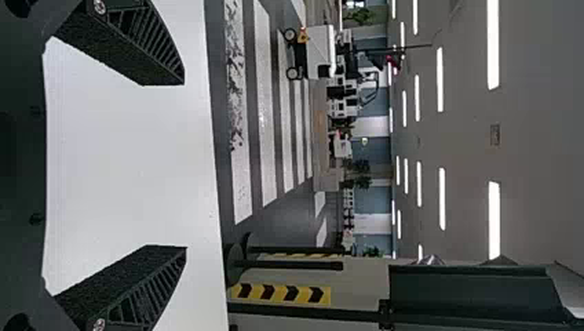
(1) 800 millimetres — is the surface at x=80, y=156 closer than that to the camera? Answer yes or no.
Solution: Yes.
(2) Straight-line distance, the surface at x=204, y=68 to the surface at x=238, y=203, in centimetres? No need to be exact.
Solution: 210 centimetres.
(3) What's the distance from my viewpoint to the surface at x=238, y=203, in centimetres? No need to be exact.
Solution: 259 centimetres.
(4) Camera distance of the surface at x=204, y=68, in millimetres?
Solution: 578 millimetres.
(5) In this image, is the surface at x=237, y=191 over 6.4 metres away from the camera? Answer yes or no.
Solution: No.
